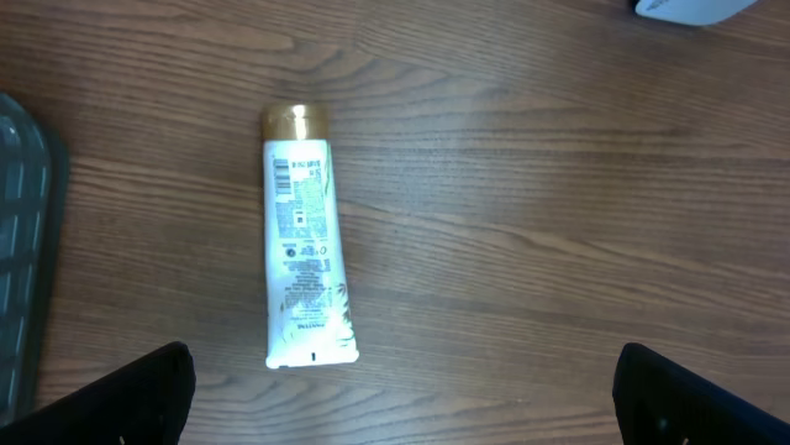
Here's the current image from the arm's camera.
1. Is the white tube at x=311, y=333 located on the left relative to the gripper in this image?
yes
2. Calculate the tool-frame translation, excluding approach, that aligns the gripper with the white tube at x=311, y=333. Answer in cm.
left by 6.8 cm, down by 15.1 cm
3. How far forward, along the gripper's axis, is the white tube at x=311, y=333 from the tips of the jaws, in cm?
about 18.2 cm
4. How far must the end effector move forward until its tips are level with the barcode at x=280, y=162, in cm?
about 20.9 cm
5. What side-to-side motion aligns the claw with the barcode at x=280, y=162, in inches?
left by 3.3 in
